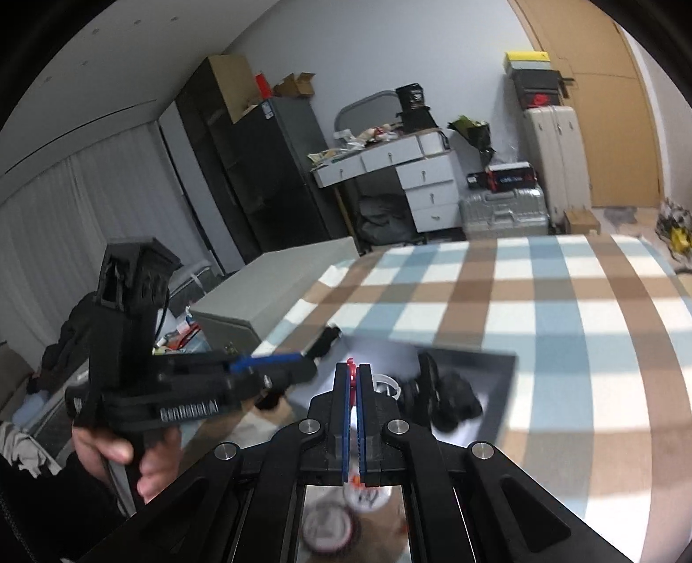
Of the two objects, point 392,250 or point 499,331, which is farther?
point 392,250

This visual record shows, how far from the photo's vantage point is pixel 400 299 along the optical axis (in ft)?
1.412

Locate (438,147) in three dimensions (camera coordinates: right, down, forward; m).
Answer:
(0.543, -0.812, 1.429)

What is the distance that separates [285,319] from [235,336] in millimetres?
143

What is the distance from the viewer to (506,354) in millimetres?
176

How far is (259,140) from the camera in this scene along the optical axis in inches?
74.13

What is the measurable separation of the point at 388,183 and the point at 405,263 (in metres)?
1.703

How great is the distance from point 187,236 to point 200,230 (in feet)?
0.913

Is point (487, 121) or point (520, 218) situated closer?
point (520, 218)

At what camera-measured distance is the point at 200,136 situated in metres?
2.227

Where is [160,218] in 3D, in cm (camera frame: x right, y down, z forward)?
(-232.0, -82.7, 277.6)

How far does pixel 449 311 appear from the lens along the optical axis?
35.3cm

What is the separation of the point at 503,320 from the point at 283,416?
0.293 m

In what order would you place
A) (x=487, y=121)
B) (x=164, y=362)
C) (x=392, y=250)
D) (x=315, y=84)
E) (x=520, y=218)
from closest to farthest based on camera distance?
(x=164, y=362)
(x=392, y=250)
(x=520, y=218)
(x=487, y=121)
(x=315, y=84)

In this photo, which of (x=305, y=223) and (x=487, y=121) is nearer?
(x=487, y=121)

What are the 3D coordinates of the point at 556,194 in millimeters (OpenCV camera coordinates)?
(1132, -500, 1097)

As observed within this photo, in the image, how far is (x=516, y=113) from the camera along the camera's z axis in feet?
4.372

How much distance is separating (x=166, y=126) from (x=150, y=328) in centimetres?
350.3

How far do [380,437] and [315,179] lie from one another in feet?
6.754

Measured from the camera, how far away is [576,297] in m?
0.260

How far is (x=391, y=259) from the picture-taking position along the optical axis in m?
0.588

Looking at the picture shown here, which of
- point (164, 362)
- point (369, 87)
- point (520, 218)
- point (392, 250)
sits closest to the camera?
point (164, 362)

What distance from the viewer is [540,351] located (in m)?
0.227
